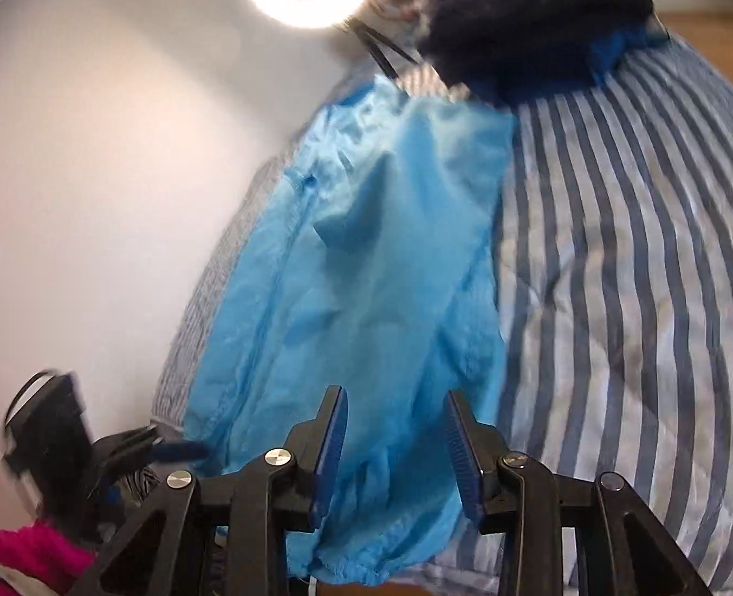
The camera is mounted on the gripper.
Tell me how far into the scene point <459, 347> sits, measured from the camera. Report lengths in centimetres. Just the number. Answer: 19.4
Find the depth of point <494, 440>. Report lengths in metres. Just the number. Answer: 0.081
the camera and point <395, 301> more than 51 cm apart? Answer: No
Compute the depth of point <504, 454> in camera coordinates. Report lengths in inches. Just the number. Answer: 2.9
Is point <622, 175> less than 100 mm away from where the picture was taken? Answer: No
